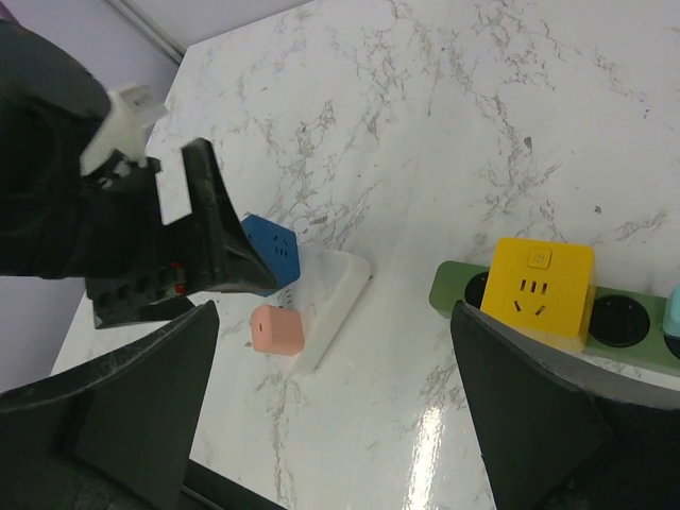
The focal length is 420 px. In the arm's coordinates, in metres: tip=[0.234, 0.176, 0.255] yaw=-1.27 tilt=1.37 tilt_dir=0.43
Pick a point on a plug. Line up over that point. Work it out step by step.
Plug: pixel (537, 285)
Where the gripper would land: (490, 395)
Error right in the picture ≈ 0.058 m
Error up in the picture ≈ 0.052 m
Picture right, in the arm's axes = (cos(yaw), sin(yaw)) = (cos(-1.27), sin(-1.27)) = (0.296, -0.955)
Picture up, in the arm's axes = (-sin(yaw), cos(yaw)) = (0.955, 0.296)
Move = error right * picture right + error up * picture up = 0.058 * (0.296, -0.955) + 0.052 * (0.955, 0.296) = (0.067, -0.040) m
New position = tip + move = (0.234, 0.176) + (0.067, -0.040) = (0.301, 0.136) m
Distance to move = sqrt(0.067^2 + (-0.040)^2) = 0.078 m
Lined up already (within 0.02 m)? 0.078 >= 0.02, so no
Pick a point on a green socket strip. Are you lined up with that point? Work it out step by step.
Green socket strip: pixel (627, 320)
Where the gripper would land: (490, 395)
Error right in the picture ≈ 0.105 m
Error up in the picture ≈ 0.038 m
Picture right, in the arm's axes = (cos(yaw), sin(yaw)) = (cos(-1.27), sin(-1.27)) = (0.296, -0.955)
Picture up, in the arm's axes = (-sin(yaw), cos(yaw)) = (0.955, 0.296)
Move = error right * picture right + error up * picture up = 0.105 * (0.296, -0.955) + 0.038 * (0.955, 0.296) = (0.067, -0.089) m
New position = tip + move = (0.234, 0.176) + (0.067, -0.089) = (0.301, 0.087) m
Distance to move = sqrt(0.067^2 + (-0.089)^2) = 0.111 m
Lined up (within 0.02 m)? 0.111 >= 0.02, so no
